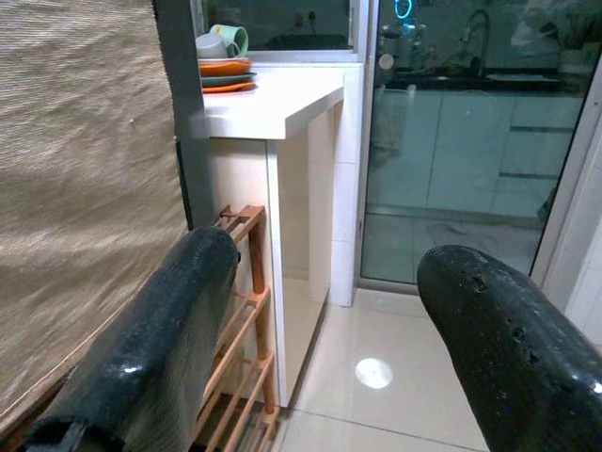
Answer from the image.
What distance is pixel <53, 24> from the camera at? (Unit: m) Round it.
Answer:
Approximately 0.27 meters.
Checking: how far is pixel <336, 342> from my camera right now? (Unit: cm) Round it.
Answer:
That's 111 centimeters.
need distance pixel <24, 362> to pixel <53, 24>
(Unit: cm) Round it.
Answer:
Looks like 25 centimeters.
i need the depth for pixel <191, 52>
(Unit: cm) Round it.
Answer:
About 45 centimeters from the camera.
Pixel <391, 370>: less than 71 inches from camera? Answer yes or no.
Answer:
Yes.
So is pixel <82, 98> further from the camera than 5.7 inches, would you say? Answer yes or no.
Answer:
Yes.
